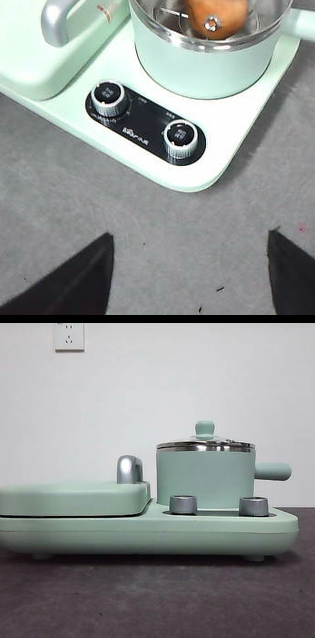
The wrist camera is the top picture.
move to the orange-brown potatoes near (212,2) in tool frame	Right: 0.021 m, then up: 0.060 m, then forward: 0.300 m.
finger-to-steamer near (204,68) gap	0.275 m.
